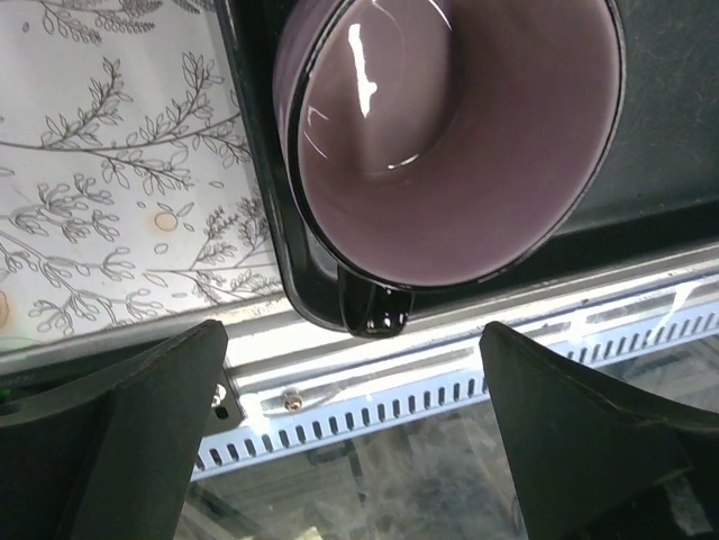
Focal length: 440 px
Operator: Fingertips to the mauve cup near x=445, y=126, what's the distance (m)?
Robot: about 0.095 m
